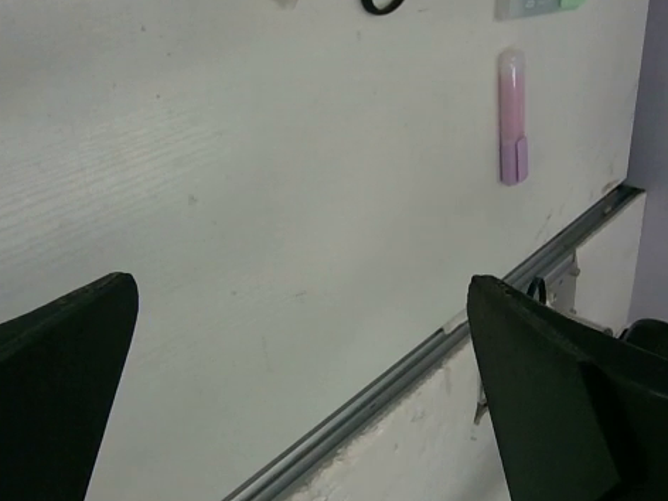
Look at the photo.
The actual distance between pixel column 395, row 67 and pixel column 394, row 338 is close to 22 centimeters.
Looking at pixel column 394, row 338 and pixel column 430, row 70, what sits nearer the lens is pixel column 430, row 70.
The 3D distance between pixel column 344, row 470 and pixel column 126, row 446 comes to 20 centimeters.
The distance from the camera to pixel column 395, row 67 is 36 centimeters.
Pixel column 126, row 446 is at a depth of 31 centimeters.
